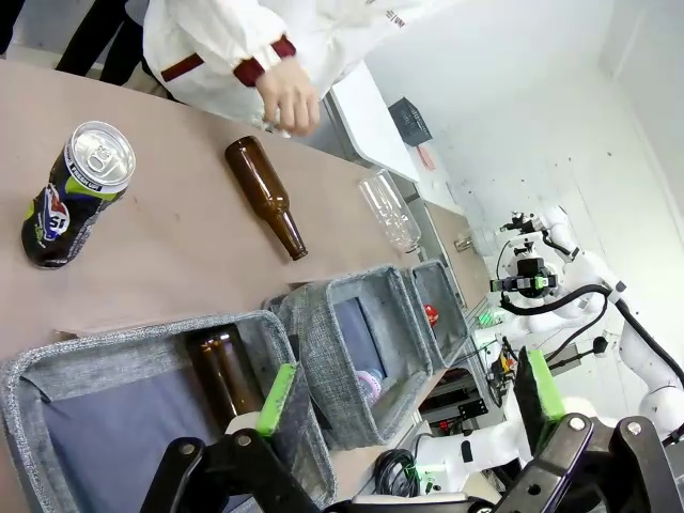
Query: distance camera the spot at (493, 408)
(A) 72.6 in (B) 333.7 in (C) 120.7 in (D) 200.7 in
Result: A
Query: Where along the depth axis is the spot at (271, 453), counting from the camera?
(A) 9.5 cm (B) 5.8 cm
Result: A
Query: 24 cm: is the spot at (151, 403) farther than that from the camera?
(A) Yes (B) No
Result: A
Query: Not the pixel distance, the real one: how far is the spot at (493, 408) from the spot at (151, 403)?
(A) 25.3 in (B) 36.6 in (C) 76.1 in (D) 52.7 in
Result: C
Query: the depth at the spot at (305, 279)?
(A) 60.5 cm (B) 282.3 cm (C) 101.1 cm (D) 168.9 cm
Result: A
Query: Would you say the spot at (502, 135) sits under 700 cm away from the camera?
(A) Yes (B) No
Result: A
